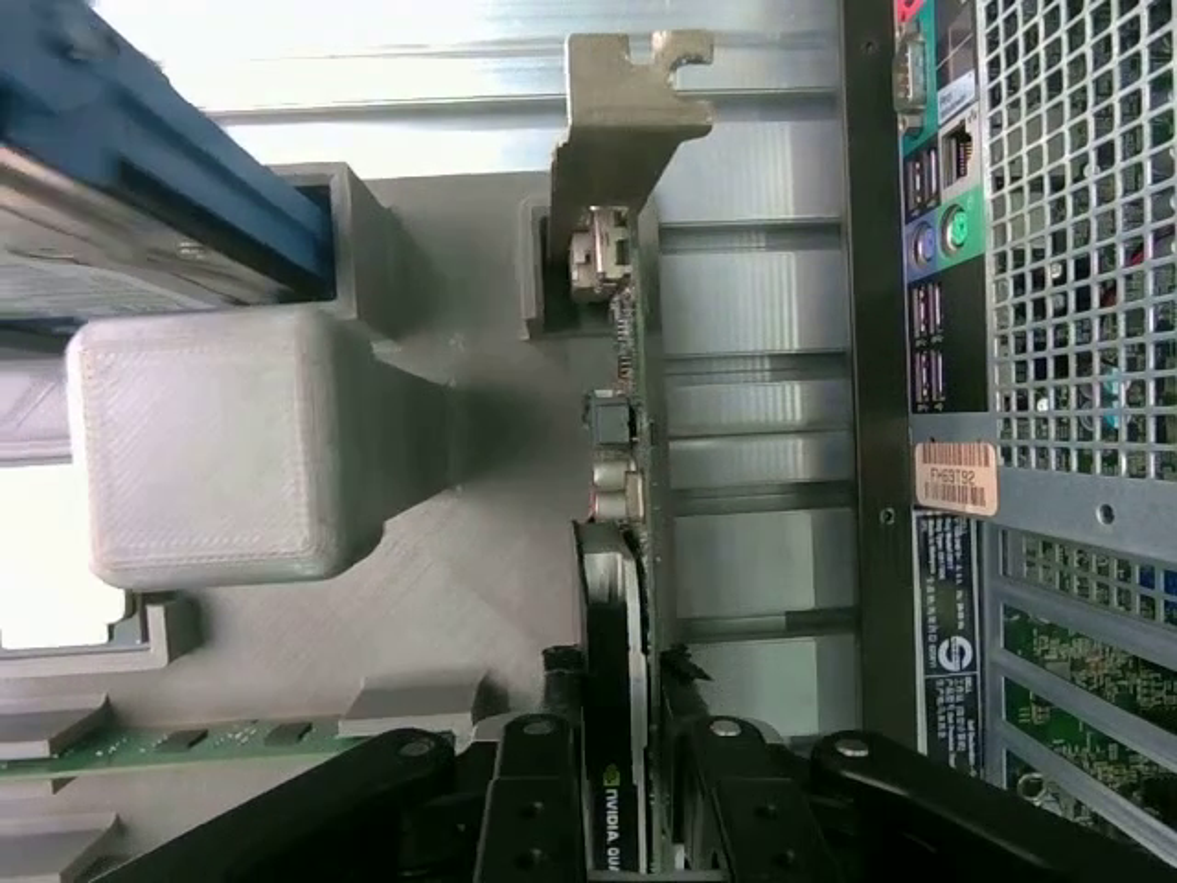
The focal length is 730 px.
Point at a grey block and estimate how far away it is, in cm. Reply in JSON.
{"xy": [223, 444], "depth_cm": 7.3}
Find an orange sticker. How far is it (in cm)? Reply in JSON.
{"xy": [957, 479], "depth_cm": 18.4}
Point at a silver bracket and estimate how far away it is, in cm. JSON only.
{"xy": [626, 94], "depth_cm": 9.3}
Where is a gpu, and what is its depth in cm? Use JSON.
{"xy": [611, 589], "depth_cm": 13.9}
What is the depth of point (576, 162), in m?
0.106
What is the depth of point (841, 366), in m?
0.223
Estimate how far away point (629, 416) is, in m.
0.145
